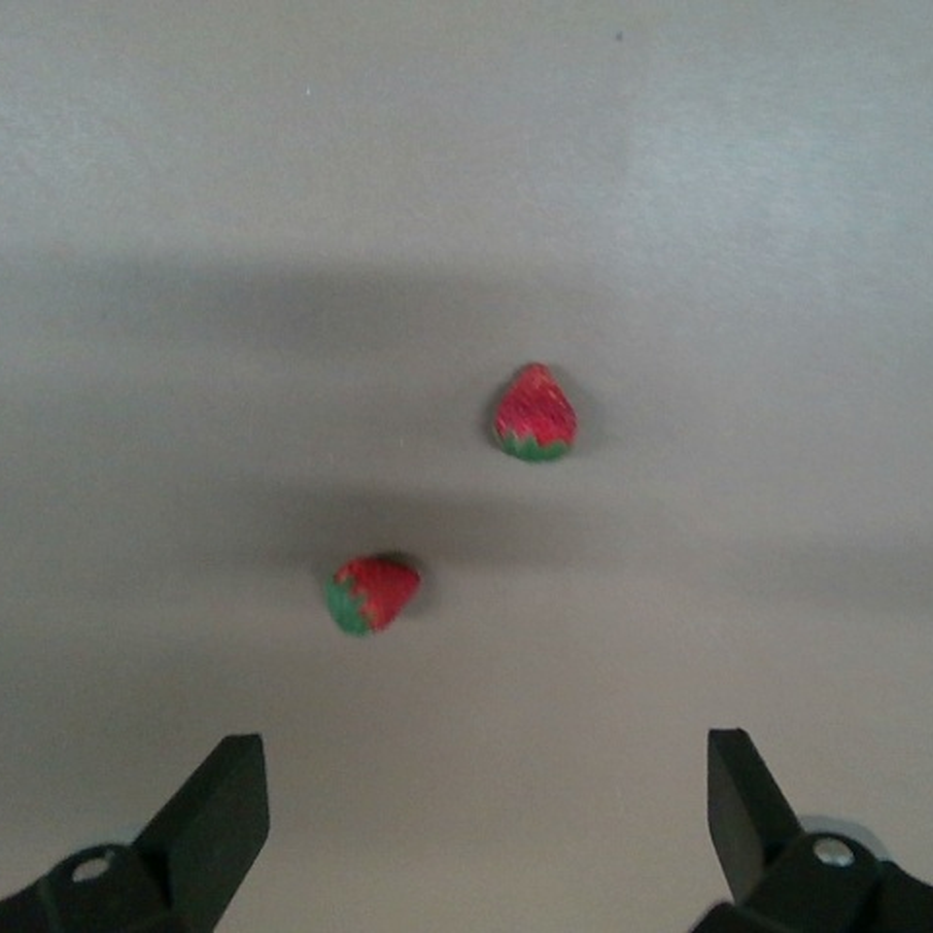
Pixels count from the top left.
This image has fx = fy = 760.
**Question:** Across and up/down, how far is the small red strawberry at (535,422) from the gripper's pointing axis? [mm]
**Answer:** Go 11 millimetres right and 63 millimetres up.

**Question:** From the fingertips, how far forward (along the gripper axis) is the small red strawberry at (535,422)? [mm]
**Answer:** 123 millimetres more.

